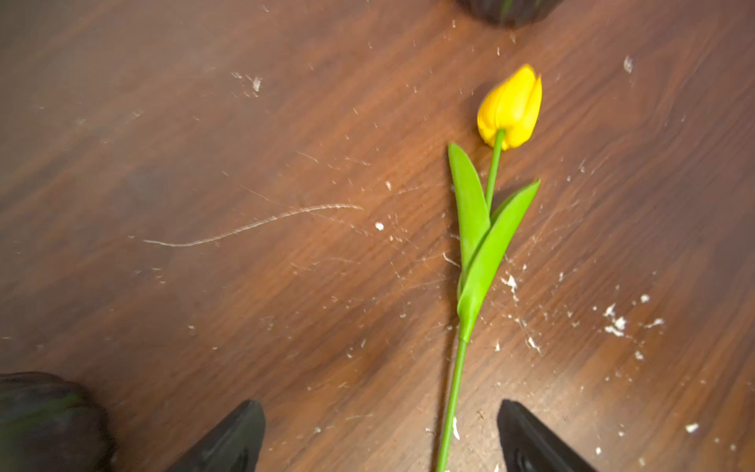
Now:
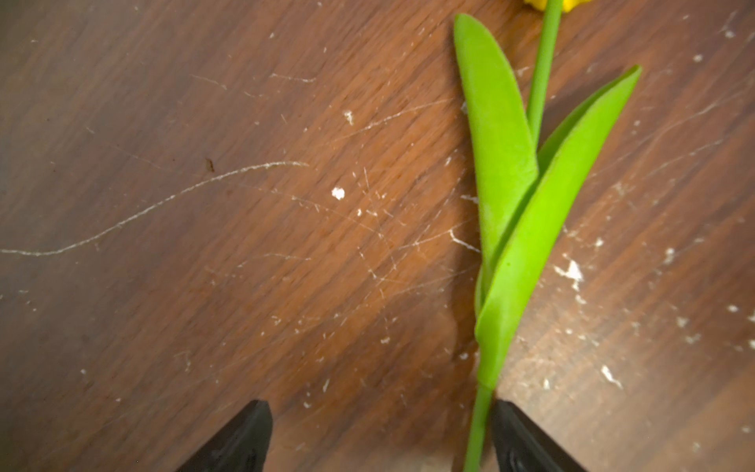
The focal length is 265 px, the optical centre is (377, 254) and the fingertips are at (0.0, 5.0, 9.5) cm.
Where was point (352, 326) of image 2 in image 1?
[383, 306]
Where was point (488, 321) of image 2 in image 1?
[464, 303]
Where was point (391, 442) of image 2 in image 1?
[403, 382]
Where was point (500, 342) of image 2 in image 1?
[471, 315]
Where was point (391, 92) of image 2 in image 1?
[413, 175]
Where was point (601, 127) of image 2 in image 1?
[521, 206]
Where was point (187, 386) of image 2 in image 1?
[268, 340]
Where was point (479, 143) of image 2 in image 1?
[461, 207]
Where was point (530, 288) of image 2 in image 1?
[487, 287]
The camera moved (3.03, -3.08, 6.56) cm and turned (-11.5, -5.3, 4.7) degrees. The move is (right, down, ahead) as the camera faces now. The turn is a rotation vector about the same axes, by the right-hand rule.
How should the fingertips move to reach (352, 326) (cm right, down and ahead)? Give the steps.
Same point in image 1: (383, 306)
Lens distortion: small
Corrected for the turn = (383, 306) rotated by (11.5, 5.3, -4.7) degrees = (409, 251)
Shift in y = 251 − 326 = -75 px
Pixels from centre = 251 − 254 = -3 px
Depth = (focal length × move down − pixels from centre × move ahead) ÷ shift = (265 × (-3.08) − (-3) × 6.56) ÷ (-75) = (-816.2 − (-19.68)) ÷ (-75) = -796.52 ÷ (-75) = 10.6 cm
Right of the camera ≈ -1.0 cm
Down from the camera ≈ 2.7 cm
Offset = (right, down, depth) − fingertips = (-1.0, 2.7, 10.6) − (0.0, 5.0, 9.5) = (-1.0, -2.3, 1.1) cm
Between the fingers? no
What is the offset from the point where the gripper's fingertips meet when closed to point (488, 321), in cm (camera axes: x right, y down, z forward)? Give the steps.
Same point in image 1: (464, 303)
Lens distortion: small
Corrected for the turn = (464, 303) rotated by (11.5, 5.3, -4.7) degrees = (492, 242)
Shift in y = 242 − 321 = -79 px
Pixels from centre = 242 − 254 = -12 px
Depth = (focal length × move down − pixels from centre × move ahead) ÷ shift = (265 × (-3.08) − (-12) × 6.56) ÷ (-79) = (-816.2 − (-78.72)) ÷ (-79) = -737.48 ÷ (-79) = 9.3 cm
Right of the camera ≈ 3.9 cm
Down from the camera ≈ 2.2 cm
Offset = (right, down, depth) − fingertips = (3.9, 2.2, 9.3) − (0.0, 5.0, 9.5) = (3.9, -2.8, -0.2) cm
Between the fingers? no
